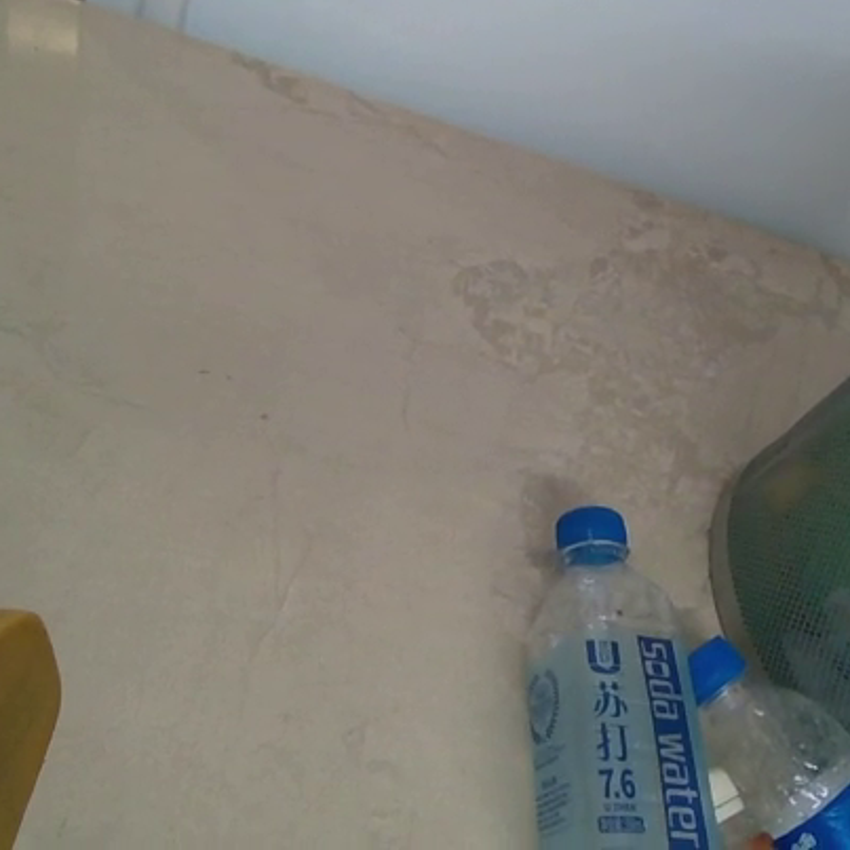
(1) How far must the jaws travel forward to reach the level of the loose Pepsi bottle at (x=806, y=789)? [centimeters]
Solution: ~14.7 centimeters
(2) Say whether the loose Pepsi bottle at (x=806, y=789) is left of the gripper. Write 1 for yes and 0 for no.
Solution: 0
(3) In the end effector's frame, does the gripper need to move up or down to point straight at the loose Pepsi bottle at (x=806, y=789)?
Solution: down
